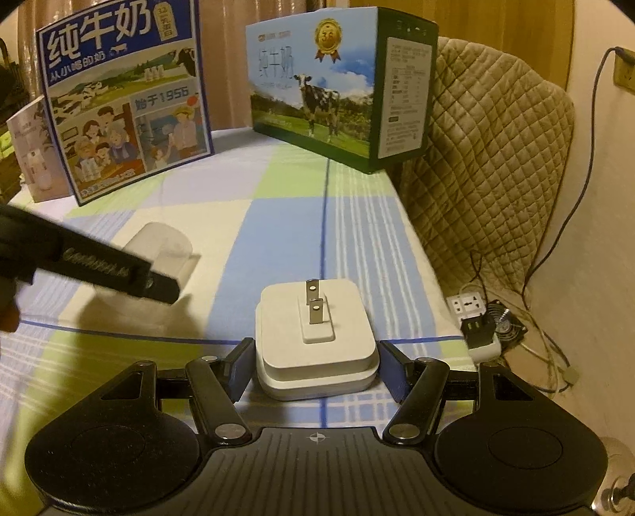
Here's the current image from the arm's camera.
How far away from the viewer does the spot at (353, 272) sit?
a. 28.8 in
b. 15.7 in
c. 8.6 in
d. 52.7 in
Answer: c.
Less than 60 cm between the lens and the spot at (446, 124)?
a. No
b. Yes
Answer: b.
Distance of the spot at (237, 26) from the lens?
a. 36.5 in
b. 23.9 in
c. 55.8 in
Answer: a.
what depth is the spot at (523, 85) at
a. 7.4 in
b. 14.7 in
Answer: b.
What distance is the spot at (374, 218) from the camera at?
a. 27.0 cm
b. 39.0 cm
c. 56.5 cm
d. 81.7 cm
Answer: a.
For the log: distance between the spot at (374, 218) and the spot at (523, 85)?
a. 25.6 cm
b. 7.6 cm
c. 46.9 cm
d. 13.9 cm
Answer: c.
